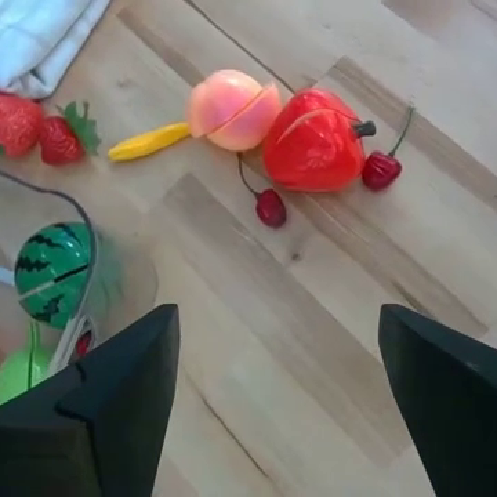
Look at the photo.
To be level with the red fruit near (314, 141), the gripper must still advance 15.6cm.
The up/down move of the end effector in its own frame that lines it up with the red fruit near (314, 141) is 2.2cm up.
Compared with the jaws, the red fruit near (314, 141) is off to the right.
